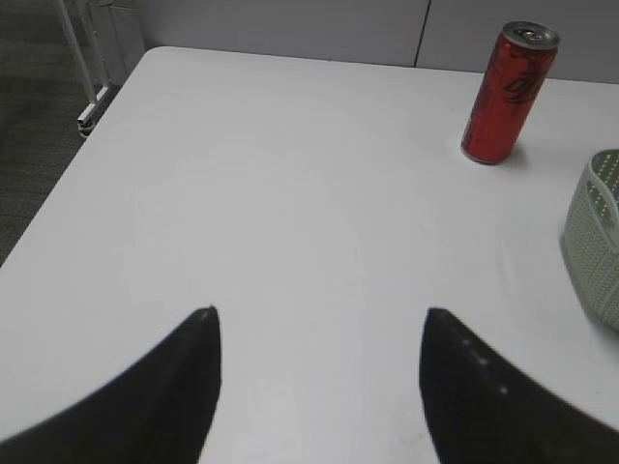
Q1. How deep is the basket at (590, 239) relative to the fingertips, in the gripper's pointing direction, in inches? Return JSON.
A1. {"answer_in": 10.6}

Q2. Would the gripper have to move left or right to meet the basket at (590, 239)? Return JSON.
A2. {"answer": "right"}

